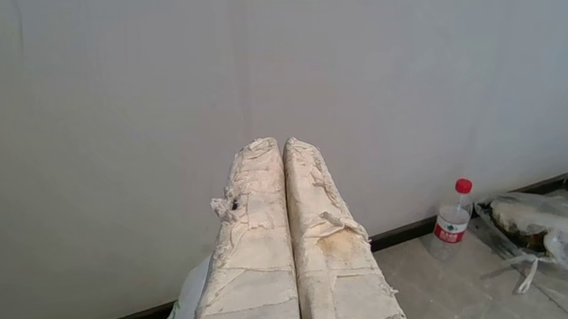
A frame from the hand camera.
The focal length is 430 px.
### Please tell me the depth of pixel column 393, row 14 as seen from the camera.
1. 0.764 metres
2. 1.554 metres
1. 0.764 metres

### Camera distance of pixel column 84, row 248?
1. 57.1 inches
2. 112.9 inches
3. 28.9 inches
3. 28.9 inches

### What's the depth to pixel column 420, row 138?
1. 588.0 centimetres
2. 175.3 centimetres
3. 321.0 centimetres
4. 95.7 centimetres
4. 95.7 centimetres

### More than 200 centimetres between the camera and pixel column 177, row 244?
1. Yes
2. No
2. No

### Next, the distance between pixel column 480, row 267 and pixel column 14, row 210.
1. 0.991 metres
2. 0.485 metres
1. 0.991 metres

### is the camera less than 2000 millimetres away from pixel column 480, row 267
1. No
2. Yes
2. Yes

